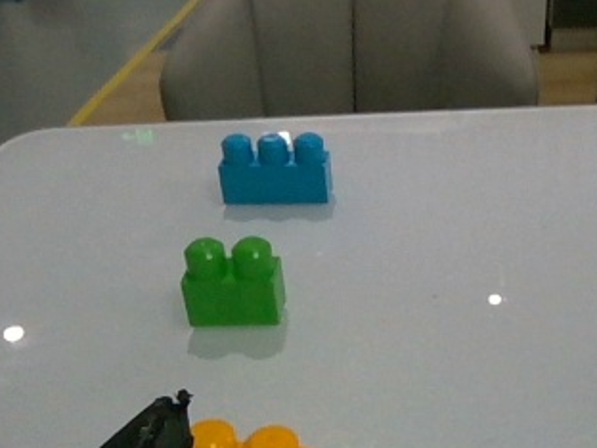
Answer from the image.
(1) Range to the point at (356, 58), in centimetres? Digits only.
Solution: 107.6
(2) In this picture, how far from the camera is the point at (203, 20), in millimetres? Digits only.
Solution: 1049
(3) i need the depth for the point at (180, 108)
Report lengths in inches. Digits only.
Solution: 40.8
